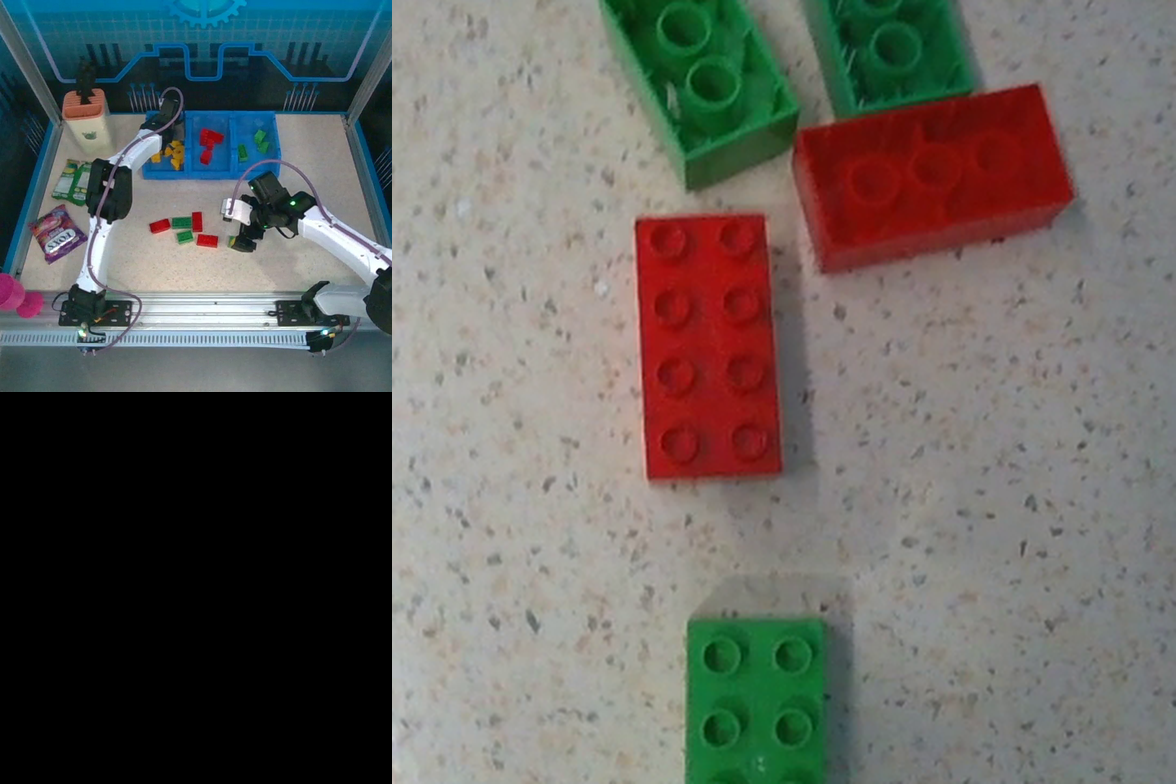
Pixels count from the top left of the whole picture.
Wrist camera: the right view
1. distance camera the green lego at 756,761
approx. 190 mm
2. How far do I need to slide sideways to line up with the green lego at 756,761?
10 mm to the left
